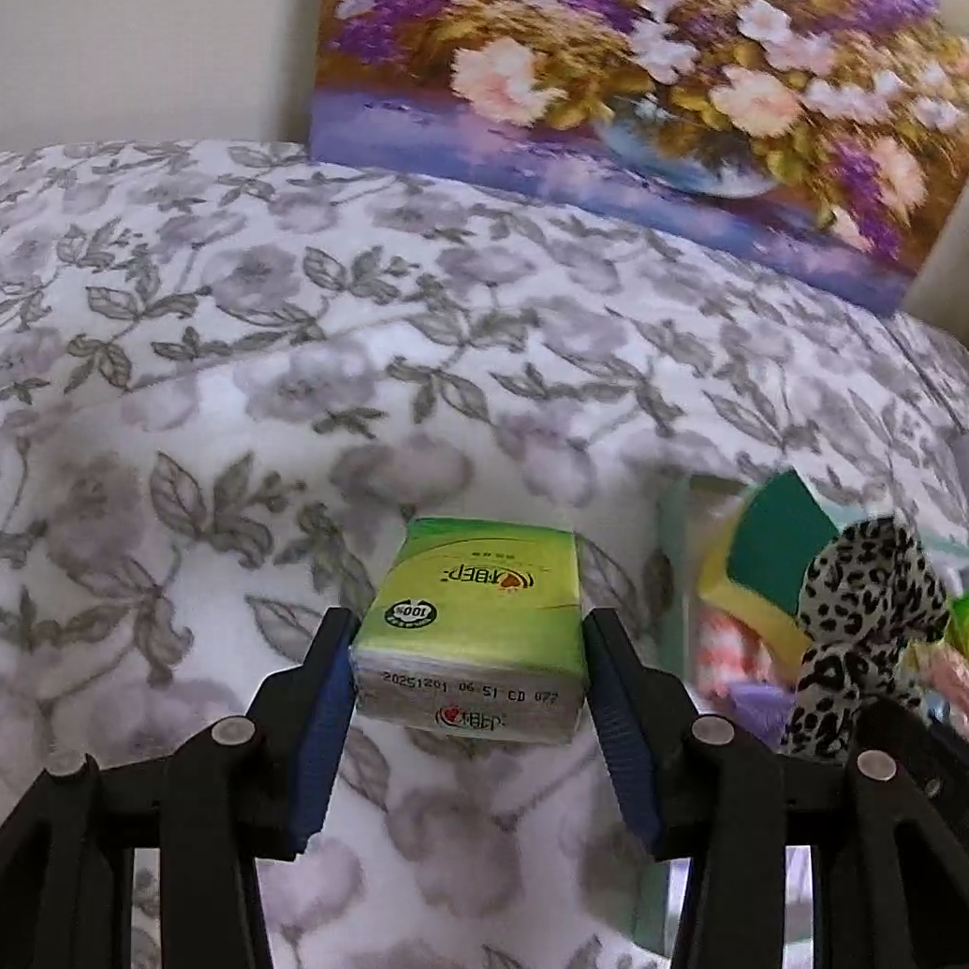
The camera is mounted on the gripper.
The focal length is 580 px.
Would a camera move just long enough to touch the flower painting be too short to touch the green tissue pack?
(A) yes
(B) no
Answer:
(B)
In a y-up frame laid over the photo, is the y component of the offset vector from the flower painting toward the green tissue pack positive or negative?
(A) positive
(B) negative
Answer:
(B)
With zero at the image's left edge, would a horizontal ruler reading at the flower painting exceed one at the green tissue pack?
(A) yes
(B) no
Answer:
(A)
Is the flower painting farther from the right or left edge of the photo?
(A) left
(B) right
Answer:
(A)
